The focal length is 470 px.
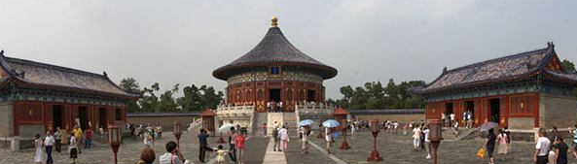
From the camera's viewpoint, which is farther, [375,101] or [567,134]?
[375,101]

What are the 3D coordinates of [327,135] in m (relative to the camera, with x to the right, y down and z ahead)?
(1.72, 2.37, 20.71)

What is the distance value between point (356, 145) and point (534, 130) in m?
10.6

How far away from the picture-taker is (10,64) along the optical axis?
101 feet

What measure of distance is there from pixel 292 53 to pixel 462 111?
64.3 feet

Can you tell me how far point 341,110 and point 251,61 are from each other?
42.6 feet

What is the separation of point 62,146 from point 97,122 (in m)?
8.37

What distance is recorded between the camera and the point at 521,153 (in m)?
19.3

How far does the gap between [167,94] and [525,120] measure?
5684cm

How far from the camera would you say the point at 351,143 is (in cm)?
2819

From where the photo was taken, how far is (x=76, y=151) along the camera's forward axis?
60.1 feet

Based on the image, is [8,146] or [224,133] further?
[224,133]

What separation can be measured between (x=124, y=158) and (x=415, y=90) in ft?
91.3

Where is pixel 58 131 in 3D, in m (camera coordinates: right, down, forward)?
(-11.55, 2.50, 23.04)

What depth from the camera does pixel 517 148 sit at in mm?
21985

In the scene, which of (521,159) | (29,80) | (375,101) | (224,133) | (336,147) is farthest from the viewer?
(375,101)

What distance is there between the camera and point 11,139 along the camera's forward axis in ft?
86.5

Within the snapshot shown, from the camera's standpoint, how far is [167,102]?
68.7 meters

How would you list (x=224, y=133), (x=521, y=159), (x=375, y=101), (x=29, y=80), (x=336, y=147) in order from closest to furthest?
(x=521, y=159)
(x=336, y=147)
(x=29, y=80)
(x=224, y=133)
(x=375, y=101)

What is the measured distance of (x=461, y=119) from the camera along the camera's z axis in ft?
116

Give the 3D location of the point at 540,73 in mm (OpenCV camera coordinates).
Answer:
(14625, -506, 27716)

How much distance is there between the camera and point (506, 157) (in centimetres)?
1784

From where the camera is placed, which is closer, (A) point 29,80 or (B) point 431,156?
(B) point 431,156
